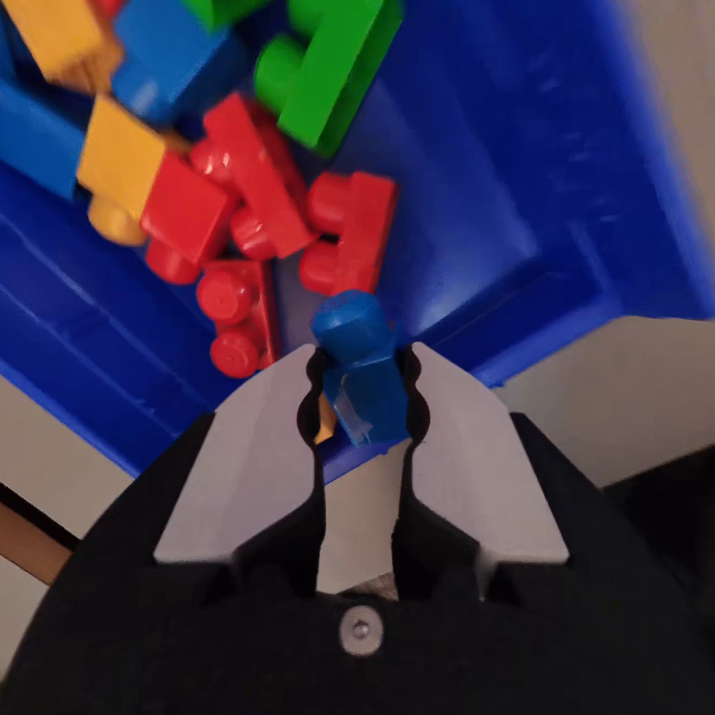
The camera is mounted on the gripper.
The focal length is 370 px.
[INFO] depth to point column 342, row 252: 177 millimetres
[INFO] 3D distance between point column 624, row 406 and point column 594, row 492: 210 millimetres
[INFO] point column 243, row 563 depth value: 61 millimetres
[INFO] point column 624, row 406 depth (from camera): 235 millimetres
[INFO] which farther point column 240, row 71 or point column 594, row 492: point column 240, row 71
[INFO] point column 376, row 394 distance to camera: 138 millimetres
[INFO] point column 454, row 589 depth: 54 millimetres
